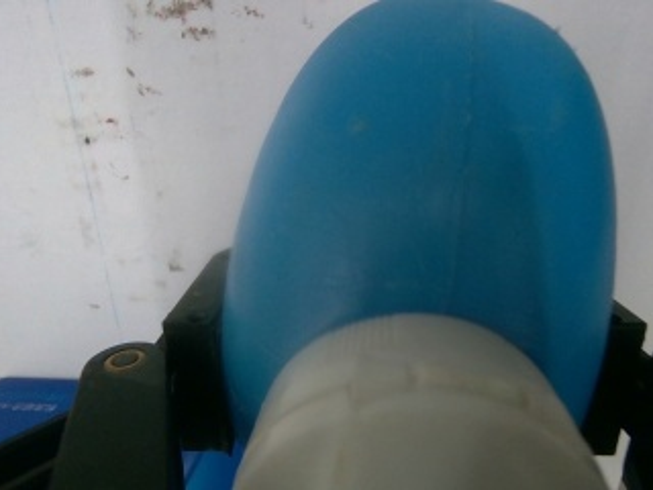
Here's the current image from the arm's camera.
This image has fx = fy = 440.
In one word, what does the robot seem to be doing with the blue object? Grasping
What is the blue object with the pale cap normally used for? It is normally used for holding liquid.
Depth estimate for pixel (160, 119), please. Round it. about 0.22 m
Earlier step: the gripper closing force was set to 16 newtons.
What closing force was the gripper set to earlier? 16 newtons
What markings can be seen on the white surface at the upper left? Small brown specks and smudges
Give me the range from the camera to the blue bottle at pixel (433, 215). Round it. about 0.07 m
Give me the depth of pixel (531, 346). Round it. about 0.07 m
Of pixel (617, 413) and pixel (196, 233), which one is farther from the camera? pixel (196, 233)
